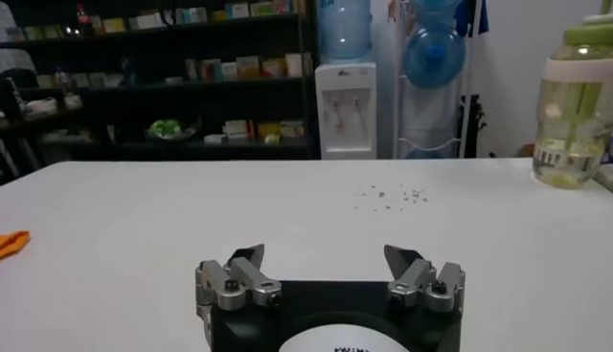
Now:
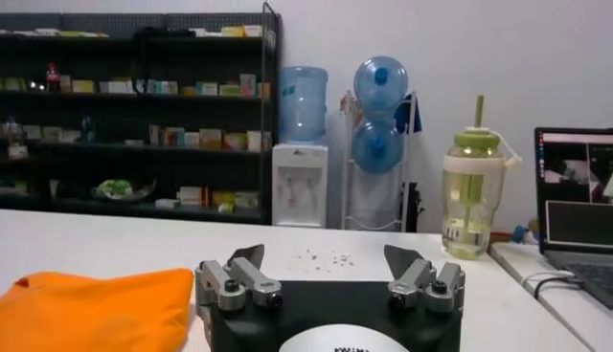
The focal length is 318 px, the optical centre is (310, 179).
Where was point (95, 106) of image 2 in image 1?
[130, 46]
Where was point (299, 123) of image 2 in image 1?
[341, 39]
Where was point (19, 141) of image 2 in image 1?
[71, 90]
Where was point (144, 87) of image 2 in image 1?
[172, 18]
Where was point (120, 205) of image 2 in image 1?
[172, 144]
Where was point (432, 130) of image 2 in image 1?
[500, 29]
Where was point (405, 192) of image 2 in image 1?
[466, 107]
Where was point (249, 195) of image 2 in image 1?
[294, 124]
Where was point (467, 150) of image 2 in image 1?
[583, 50]
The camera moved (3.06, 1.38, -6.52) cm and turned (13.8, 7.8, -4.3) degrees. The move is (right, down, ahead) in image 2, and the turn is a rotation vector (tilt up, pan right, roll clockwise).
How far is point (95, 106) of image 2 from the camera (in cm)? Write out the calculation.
Same point in image 1: (130, 46)
Lens distortion: small
With the camera's turn undone = (130, 46) rotated by (-13.8, -7.8, 4.3) degrees = (93, 107)
Shift in x = 93 - 95 = -2 px, too small to triangulate
Depth by eye ≈ 215.0 cm
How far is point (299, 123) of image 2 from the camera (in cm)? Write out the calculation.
Same point in image 1: (341, 39)
Lens distortion: small
With the camera's turn undone = (341, 39) rotated by (-13.8, -7.8, 4.3) degrees = (304, 125)
Shift in x = 304 - 299 = 5 px, too small to triangulate
Depth by eye ≈ 170.7 cm
